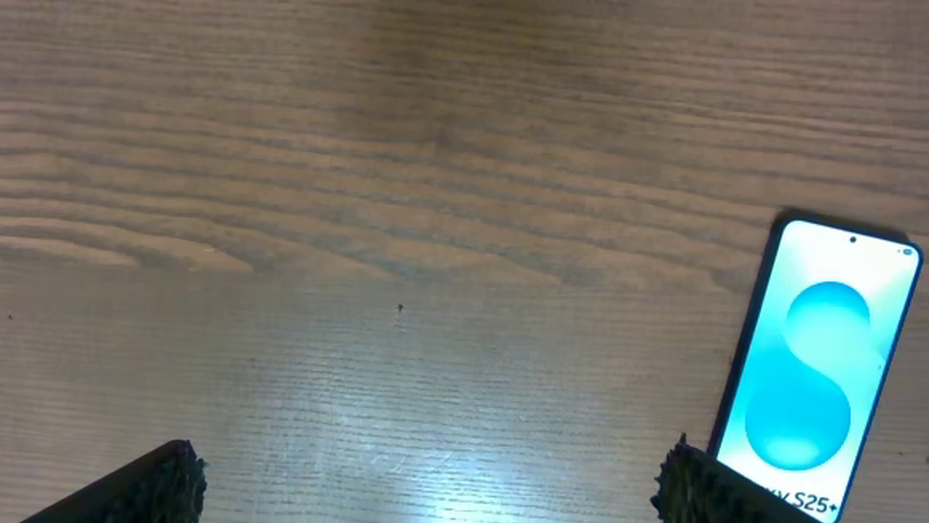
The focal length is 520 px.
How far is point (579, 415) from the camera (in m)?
0.279
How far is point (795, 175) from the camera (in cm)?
26.7
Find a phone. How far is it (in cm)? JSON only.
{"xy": [841, 266], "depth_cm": 26.3}
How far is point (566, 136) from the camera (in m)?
0.265
